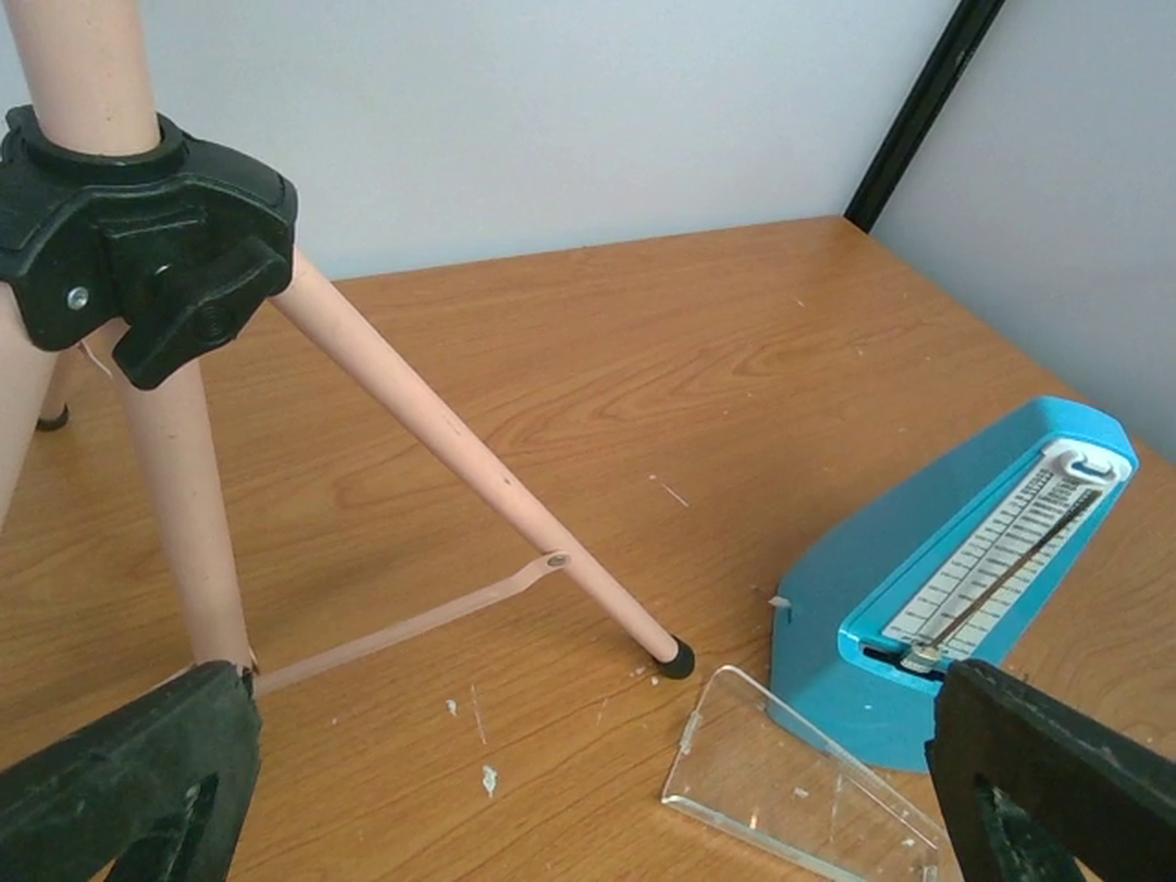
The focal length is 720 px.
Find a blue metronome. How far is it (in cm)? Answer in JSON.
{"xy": [938, 577], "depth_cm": 30.5}
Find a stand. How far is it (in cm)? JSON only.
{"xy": [149, 237], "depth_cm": 13.2}
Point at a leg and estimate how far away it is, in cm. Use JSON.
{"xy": [313, 304], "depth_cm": 16.6}
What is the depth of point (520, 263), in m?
0.622
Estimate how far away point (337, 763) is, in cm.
31.5
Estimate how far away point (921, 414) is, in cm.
61.3
